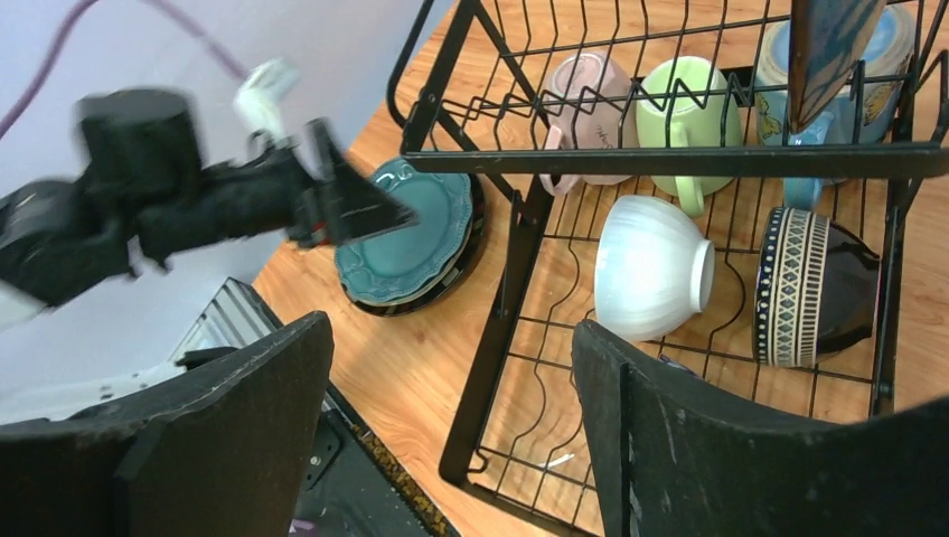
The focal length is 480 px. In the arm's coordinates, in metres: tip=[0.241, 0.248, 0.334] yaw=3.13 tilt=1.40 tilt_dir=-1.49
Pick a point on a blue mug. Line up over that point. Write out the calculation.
Blue mug: pixel (888, 53)
Spot straight below the gripper: (650, 448)
Error right in the picture: about 0.202 m
Error up in the picture: about 0.197 m
Picture right, in the arm's axes = (cos(yaw), sin(yaw)) = (cos(3.13), sin(3.13)) = (-1.000, 0.012)
Picture up, in the arm's axes = (-sin(yaw), cos(yaw)) = (-0.012, -1.000)
Move = error right * picture right + error up * picture up = 0.202 * (-1.000, 0.012) + 0.197 * (-0.012, -1.000) = (-0.204, -0.195) m
Target = tip + move = (0.241, 0.248) + (-0.204, -0.195) = (0.037, 0.053) m
Length of the move = sqrt((-0.204)^2 + (-0.195)^2) = 0.282 m
Lined up before moving (within 0.02 m)? 0.282 >= 0.02, so no
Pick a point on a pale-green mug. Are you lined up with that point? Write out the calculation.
Pale-green mug: pixel (693, 120)
Spot straight below the gripper: (650, 448)
Error right in the picture: about 0.092 m
Error up in the picture: about 0.209 m
Picture right, in the arm's axes = (cos(yaw), sin(yaw)) = (cos(3.13), sin(3.13)) = (-1.000, 0.012)
Picture up, in the arm's axes = (-sin(yaw), cos(yaw)) = (-0.012, -1.000)
Move = error right * picture right + error up * picture up = 0.092 * (-1.000, 0.012) + 0.209 * (-0.012, -1.000) = (-0.095, -0.208) m
Target = tip + move = (0.241, 0.248) + (-0.095, -0.208) = (0.146, 0.040) m
Length of the move = sqrt((-0.095)^2 + (-0.208)^2) = 0.229 m
Lined up (within 0.02 m)? 0.229 >= 0.02, so no
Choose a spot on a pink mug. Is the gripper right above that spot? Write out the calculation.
Pink mug: pixel (598, 122)
Spot straight below the gripper: (650, 448)
Error right in the picture: about 0.022 m (measured in the arm's xy plane; from this camera angle, the point appears left of the landing spot)
Error up in the picture: about 0.244 m
Picture right, in the arm's axes = (cos(yaw), sin(yaw)) = (cos(3.13), sin(3.13)) = (-1.000, 0.012)
Picture up, in the arm's axes = (-sin(yaw), cos(yaw)) = (-0.012, -1.000)
Move = error right * picture right + error up * picture up = 0.022 * (-1.000, 0.012) + 0.244 * (-0.012, -1.000) = (-0.025, -0.244) m
Target = tip + move = (0.241, 0.248) + (-0.025, -0.244) = (0.216, 0.004) m
Length of the move = sqrt((-0.025)^2 + (-0.244)^2) = 0.245 m
Lined up (within 0.02 m)? 0.245 >= 0.02, so no
